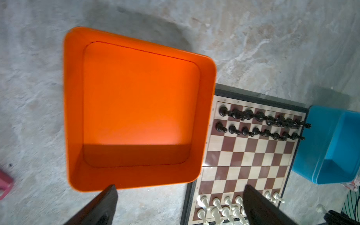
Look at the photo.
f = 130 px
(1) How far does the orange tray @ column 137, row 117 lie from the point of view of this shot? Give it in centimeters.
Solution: 22.2 cm
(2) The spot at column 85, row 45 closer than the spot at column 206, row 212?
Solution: yes
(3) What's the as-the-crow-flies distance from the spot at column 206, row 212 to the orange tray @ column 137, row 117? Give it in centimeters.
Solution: 25.2 cm
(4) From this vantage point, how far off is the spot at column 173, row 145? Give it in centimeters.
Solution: 25.0 cm
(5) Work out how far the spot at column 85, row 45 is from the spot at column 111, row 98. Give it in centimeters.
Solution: 7.4 cm
